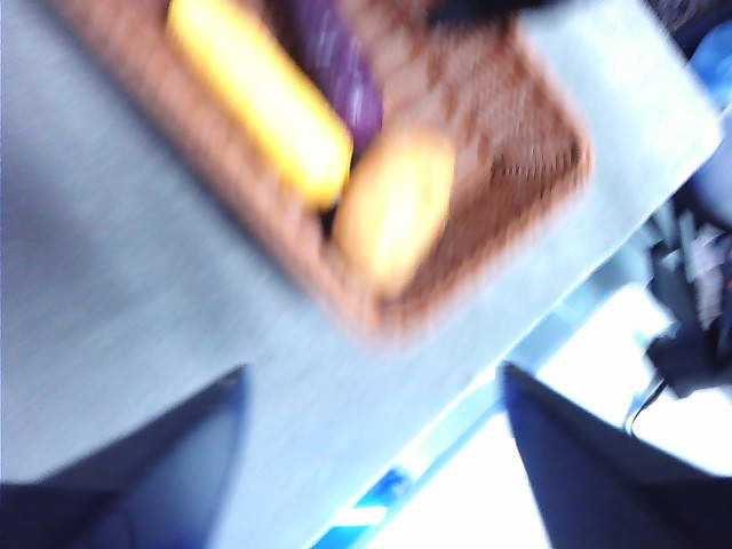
Pixel [280, 150] is at a depth of twenty-nine centimetres.
The basket at [503, 173] lies at roughly thirty-nine centimetres from the camera.
The depth of pixel [106, 289] is thirty centimetres.
Comparing how far pixel [528, 405] and pixel [278, 387] are from the camera, the farther is pixel [278, 387].
Pixel [299, 182] sits twenty-nine centimetres from the camera.
Seen from the camera, pixel [339, 182] lies at a depth of thirty centimetres.
Pixel [280, 399] sits thirty-two centimetres from the camera.
